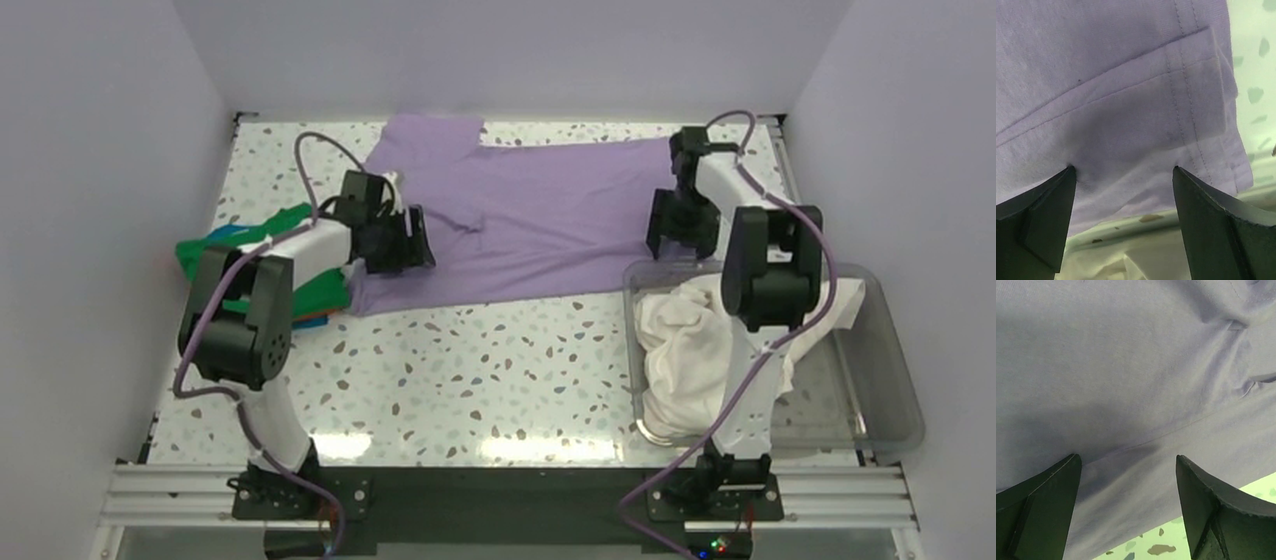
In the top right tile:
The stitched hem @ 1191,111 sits 12.6 cm from the camera.
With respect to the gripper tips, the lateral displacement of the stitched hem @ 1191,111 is 3.7 cm right.
